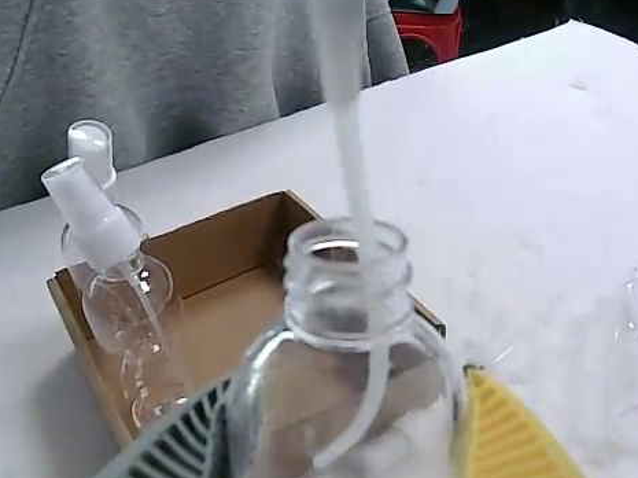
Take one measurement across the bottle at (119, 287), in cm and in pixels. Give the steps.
Real size ≈ 4.0 cm
Edge pixels: (83, 300), (169, 271)
Size in pixels = √((169 - 83)² + (300 - 271)²) = 91 px
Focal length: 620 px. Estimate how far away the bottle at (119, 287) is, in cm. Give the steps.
Depth = focal length × real size / size in pixels = 620 × 4.0 / 91 = 27.3 cm
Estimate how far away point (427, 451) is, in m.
0.103
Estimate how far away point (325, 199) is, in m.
0.479
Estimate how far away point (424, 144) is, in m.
0.537
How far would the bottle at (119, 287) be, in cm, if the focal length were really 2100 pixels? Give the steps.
Depth = focal length × real size / size in pixels = 2100 × 4.0 / 91 = 92.3 cm
